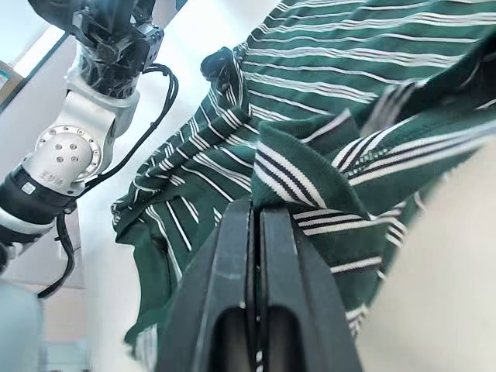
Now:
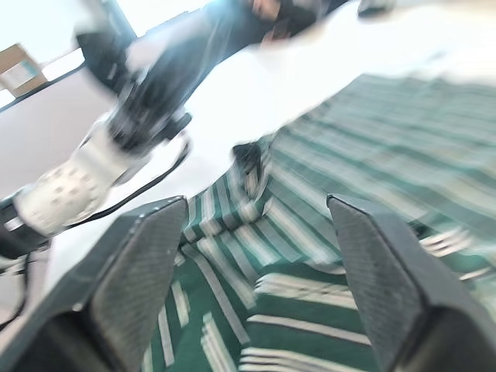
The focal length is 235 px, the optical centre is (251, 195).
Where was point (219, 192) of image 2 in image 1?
[203, 114]
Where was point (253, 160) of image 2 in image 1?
[229, 73]
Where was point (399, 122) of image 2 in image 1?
out of view
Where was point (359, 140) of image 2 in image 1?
[335, 10]
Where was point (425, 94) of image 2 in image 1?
out of view
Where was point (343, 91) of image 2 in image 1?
out of view
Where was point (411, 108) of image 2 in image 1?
out of view
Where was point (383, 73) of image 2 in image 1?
out of view
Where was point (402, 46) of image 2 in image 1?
out of view
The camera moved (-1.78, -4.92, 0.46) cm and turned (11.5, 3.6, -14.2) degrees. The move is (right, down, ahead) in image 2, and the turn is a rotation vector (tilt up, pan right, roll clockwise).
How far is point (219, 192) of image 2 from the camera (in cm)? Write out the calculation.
Match in image 1: (203, 114)
Lens distortion: small
With the camera's turn undone = (203, 114) rotated by (-11.5, -3.6, 14.2) degrees = (205, 152)
Disparity in y = 152 − 192 = -40 px
Pixels from centre = 152 − 195 = -43 px
Depth = (focal length × move down − pixels from centre × move ahead) ÷ disparity = (235 × (-4.92) − (-43) × 0.46) ÷ (-40) = (-1156.2 − (-19.78)) ÷ (-40) = -1136.42 ÷ (-40) = 28.4 cm
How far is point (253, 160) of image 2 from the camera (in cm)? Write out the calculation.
Match in image 1: (229, 73)
Lens distortion: small
With the camera's turn undone = (229, 73) rotated by (-11.5, -3.6, 14.2) degrees = (239, 124)
Disparity in y = 124 − 160 = -36 px
Pixels from centre = 124 − 195 = -71 px
Depth = (focal length × move down − pixels from centre × move ahead) ÷ disparity = (235 × (-4.92) − (-71) × 0.46) ÷ (-36) = (-1156.2 − (-32.66)) ÷ (-36) = -1123.54 ÷ (-36) = 31.2 cm
